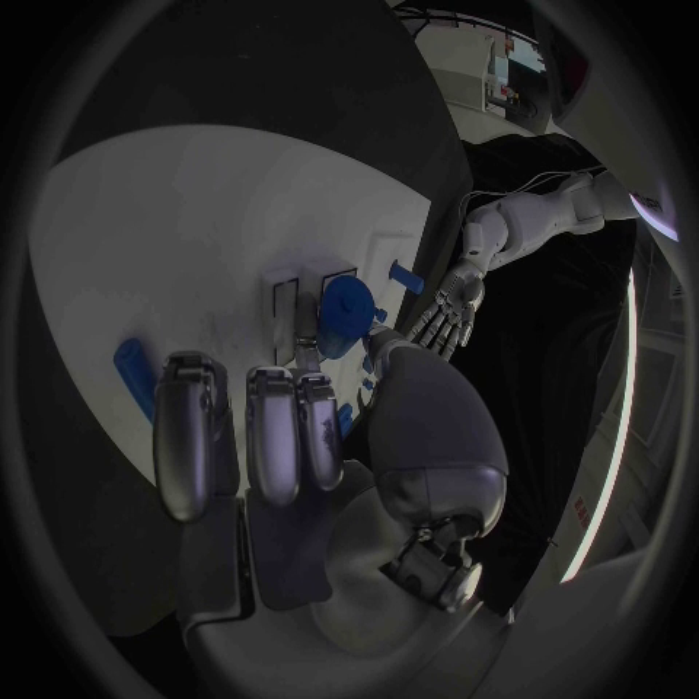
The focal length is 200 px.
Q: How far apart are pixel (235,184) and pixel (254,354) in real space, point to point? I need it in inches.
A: 3 inches.
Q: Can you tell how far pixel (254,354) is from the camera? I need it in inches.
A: 5 inches.
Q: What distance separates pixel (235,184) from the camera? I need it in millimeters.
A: 72 millimeters.
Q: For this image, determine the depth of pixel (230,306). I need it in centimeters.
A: 10 centimeters.
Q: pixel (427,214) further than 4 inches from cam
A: Yes.
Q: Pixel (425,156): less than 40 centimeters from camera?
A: Yes.
